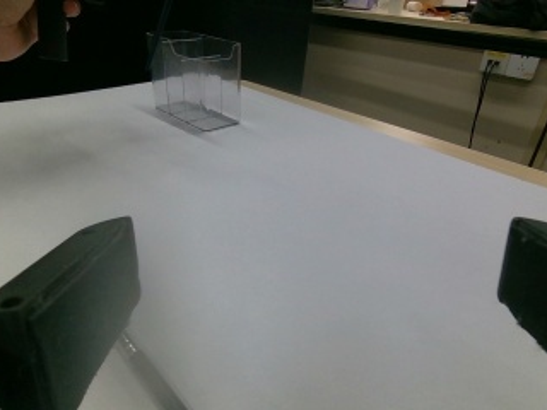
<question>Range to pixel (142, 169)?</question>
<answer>That's 378 mm.</answer>
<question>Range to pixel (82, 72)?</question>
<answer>That's 819 mm.</answer>
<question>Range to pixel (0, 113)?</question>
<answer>That's 507 mm.</answer>
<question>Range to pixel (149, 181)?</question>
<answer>That's 355 mm.</answer>
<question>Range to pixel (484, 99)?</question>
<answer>That's 1357 mm.</answer>
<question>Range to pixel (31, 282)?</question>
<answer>That's 61 mm.</answer>
